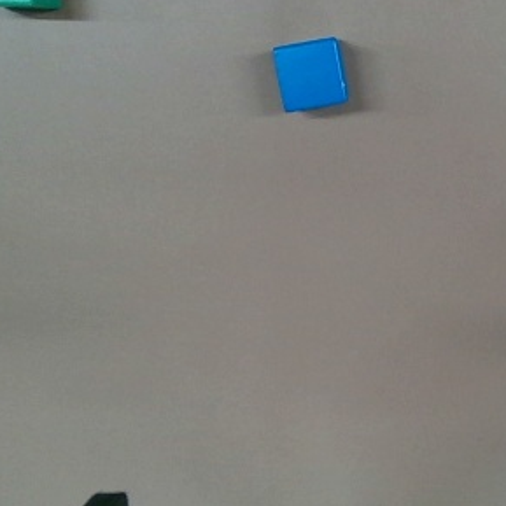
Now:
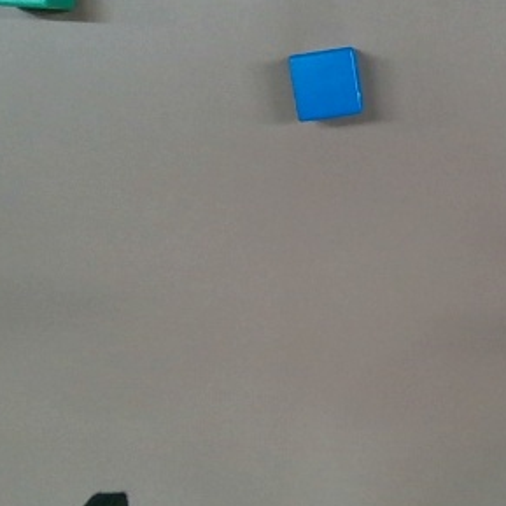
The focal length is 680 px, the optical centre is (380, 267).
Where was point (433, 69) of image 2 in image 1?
[417, 57]
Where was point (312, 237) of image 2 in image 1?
[302, 228]
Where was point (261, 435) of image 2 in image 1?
[258, 426]
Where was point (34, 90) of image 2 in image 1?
[24, 89]
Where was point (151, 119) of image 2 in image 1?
[140, 115]
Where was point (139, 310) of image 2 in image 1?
[133, 305]
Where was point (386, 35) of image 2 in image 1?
[369, 25]
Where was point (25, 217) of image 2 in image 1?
[19, 216]
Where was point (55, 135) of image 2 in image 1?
[45, 133]
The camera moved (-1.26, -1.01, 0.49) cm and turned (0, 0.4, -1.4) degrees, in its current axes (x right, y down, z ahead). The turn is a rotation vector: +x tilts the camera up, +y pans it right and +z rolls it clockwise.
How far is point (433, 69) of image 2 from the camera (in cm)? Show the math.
Same point in image 1: (417, 57)
Lens distortion: small
Without the rotation = (417, 57) rotated by (0, -0.4, 1.4) degrees = (417, 58)
Disparity in x = 417 - 433 = -16 px
Pixels from centre = 417 - 380 = 37 px
Depth = (focal length * move right - pixels from centre * move ahead) / disparity = (680 * (-1.26) - 37 * 0.49) / (-16) = (-856.8 - 18.13) / (-16) = -874.93 / (-16) = 54.7 cm
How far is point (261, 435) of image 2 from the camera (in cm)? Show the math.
Same point in image 1: (258, 426)
Lens distortion: small
Without the rotation = (258, 426) rotated by (0, -0.4, 1.4) degrees = (249, 423)
Disparity in x = 249 - 261 = -12 px
Pixels from centre = 249 - 380 = -131 px
Depth = (focal length * move right - pixels from centre * move ahead) / disparity = (680 * (-1.26) - (-131) * 0.49) / (-12) = (-856.8 - (-64.19)) / (-12) = -792.61 / (-12) = 66.1 cm
